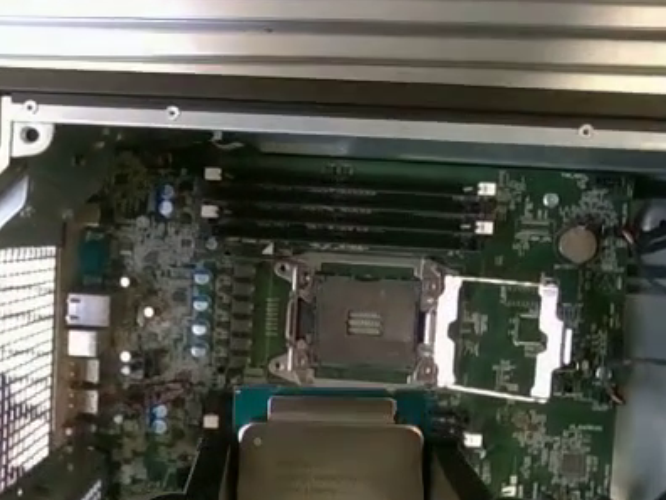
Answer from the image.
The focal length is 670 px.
- far object the cpu at pixel column 330, row 485 vs the spot at column 123, row 253: The spot at column 123, row 253
- the spot at column 535, row 120–the cpu at pixel column 330, row 485 distance: 139mm
- range to the spot at column 658, row 69: 219mm
- the spot at column 290, row 239 or the spot at column 535, row 120 in front: The spot at column 535, row 120
